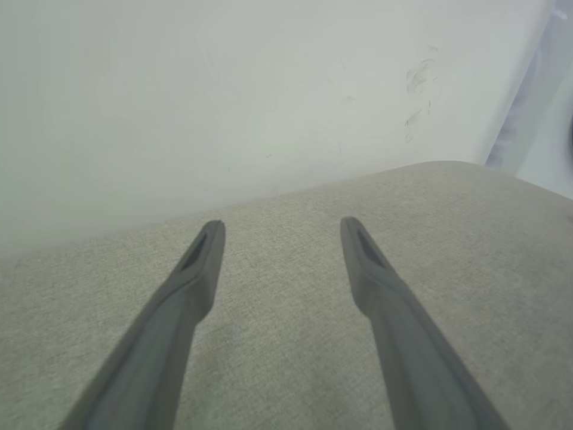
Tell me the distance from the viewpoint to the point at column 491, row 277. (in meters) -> I'd say 0.216 m.
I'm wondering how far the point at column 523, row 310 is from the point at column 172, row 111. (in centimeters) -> approx 41.4 cm
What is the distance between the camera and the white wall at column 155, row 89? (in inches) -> Approximately 14.2 in.
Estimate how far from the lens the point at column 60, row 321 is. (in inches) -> Its depth is about 6.6 in.
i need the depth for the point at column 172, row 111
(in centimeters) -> It's 38.2 cm away.
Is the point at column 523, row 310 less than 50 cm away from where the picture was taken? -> yep
